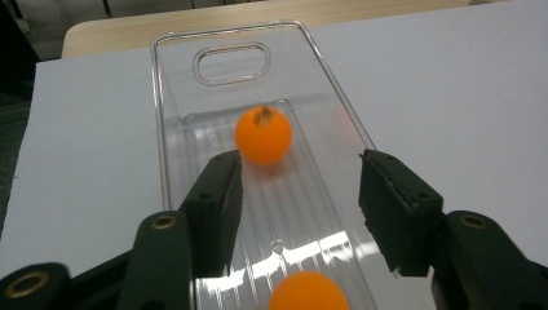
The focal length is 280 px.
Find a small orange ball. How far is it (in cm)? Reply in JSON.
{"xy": [263, 134], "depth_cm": 18.4}
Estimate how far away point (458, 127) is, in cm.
24.2
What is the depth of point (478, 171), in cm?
21.8
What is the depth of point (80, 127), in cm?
22.7
